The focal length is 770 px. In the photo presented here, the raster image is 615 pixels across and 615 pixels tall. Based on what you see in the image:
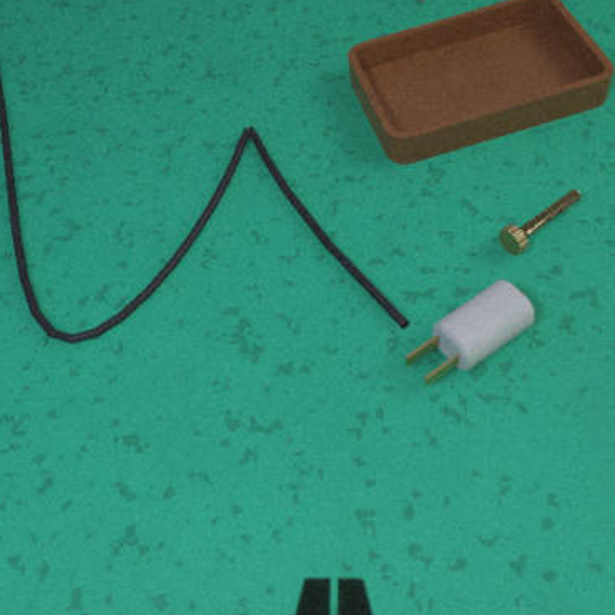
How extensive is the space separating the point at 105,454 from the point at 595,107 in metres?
0.306

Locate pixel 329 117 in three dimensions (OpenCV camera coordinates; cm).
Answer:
(1.3, -10.7, 43.6)

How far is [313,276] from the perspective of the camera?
14.61 inches

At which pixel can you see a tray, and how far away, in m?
(477, 77), 0.434 m

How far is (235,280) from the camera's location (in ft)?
1.235

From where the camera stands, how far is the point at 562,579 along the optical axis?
0.275 metres

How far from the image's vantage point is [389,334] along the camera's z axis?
0.346m

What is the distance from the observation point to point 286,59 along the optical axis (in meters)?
0.471

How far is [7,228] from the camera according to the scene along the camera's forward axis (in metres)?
0.418

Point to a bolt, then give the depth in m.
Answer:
(519, 236), 0.352 m

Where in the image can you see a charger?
[477, 328]

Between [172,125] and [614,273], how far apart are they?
0.257m

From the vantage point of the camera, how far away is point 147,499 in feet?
1.035

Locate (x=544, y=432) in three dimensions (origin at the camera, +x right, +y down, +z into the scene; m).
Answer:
(0.096, 0.051, 0.309)

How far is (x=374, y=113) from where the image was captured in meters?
0.409
